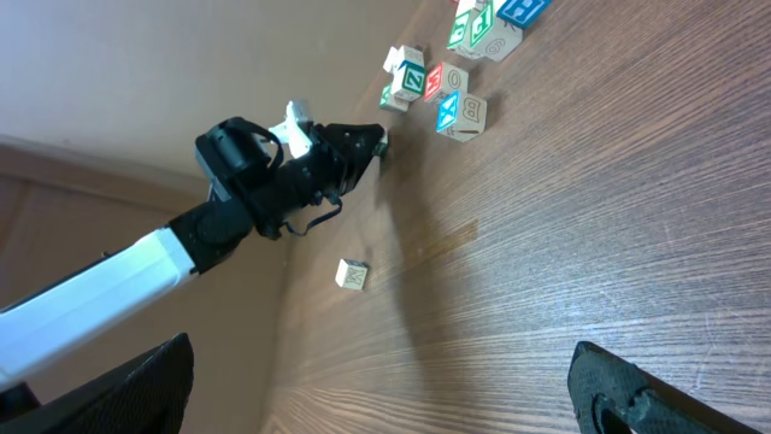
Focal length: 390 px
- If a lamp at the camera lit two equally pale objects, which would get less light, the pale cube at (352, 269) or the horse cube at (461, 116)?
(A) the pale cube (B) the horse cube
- A
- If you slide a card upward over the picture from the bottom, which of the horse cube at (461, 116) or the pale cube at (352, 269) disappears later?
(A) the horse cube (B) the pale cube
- A
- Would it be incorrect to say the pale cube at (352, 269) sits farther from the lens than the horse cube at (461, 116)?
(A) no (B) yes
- A
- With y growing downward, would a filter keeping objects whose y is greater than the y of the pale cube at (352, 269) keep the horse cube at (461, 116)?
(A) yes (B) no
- B
